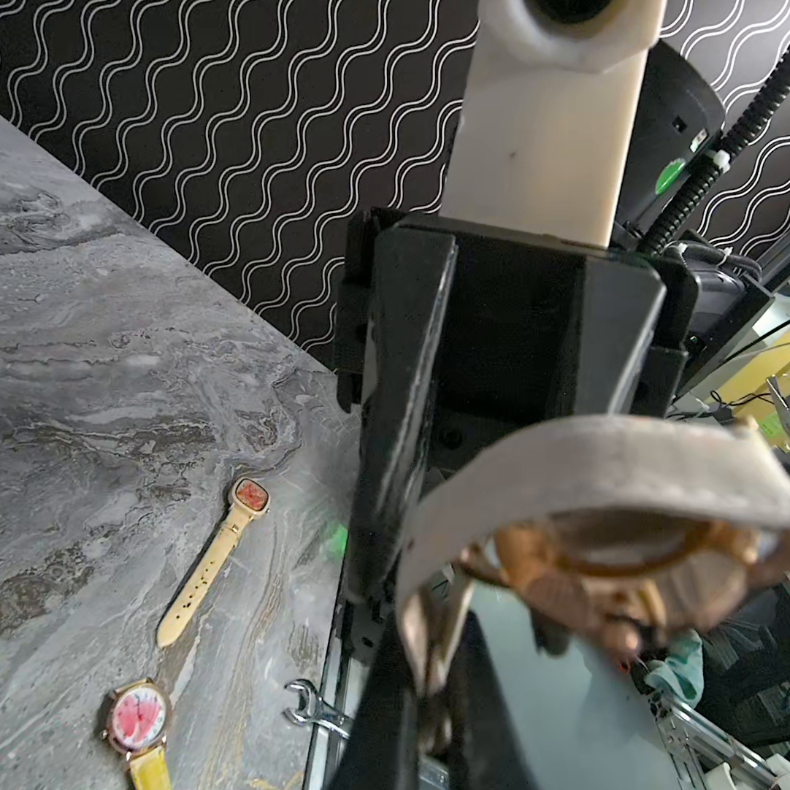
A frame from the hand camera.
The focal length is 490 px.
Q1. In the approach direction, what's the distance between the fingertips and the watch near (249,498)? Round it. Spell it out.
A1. twenty-seven centimetres

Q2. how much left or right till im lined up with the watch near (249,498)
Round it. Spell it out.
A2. left: seventeen centimetres

